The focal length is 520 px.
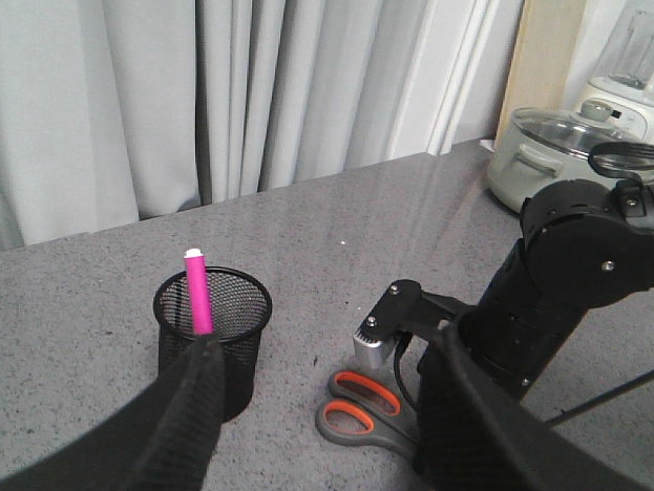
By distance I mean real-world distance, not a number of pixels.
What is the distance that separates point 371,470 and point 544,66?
105.1 cm

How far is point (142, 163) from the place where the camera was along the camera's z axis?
638 millimetres

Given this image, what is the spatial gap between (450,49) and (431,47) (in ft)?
0.204

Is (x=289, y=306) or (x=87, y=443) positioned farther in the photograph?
(x=289, y=306)

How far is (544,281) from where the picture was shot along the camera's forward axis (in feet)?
0.938

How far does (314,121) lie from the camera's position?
79.6cm

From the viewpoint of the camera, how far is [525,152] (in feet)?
2.583

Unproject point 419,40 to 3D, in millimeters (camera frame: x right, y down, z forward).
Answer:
(154, -341, 852)

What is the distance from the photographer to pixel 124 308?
508 mm

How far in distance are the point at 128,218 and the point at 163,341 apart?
0.282 m

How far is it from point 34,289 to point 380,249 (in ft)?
1.327

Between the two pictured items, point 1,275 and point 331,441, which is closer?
point 331,441

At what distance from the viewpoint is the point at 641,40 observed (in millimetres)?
1160

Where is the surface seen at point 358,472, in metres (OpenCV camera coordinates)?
(0.025, 0.178, 0.417)

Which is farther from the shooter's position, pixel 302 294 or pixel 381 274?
pixel 381 274

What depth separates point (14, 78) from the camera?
18.06 inches

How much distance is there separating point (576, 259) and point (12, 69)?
0.475 meters

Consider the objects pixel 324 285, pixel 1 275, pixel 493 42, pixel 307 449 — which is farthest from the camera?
pixel 493 42

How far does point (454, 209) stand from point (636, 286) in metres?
0.583

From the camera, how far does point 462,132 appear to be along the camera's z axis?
1.128 m

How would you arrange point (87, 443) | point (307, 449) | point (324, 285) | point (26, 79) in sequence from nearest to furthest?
point (87, 443) → point (307, 449) → point (26, 79) → point (324, 285)

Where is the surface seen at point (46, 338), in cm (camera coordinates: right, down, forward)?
(-24.5, 8.1, 46.1)

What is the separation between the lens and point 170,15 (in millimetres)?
555
